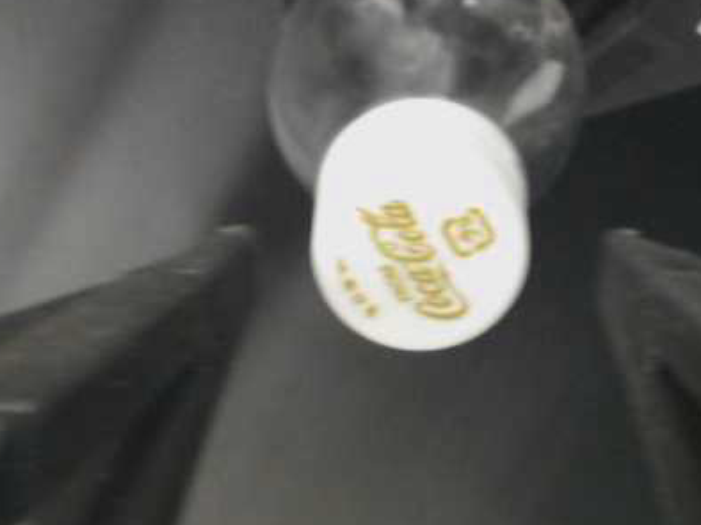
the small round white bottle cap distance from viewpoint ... 6 inches
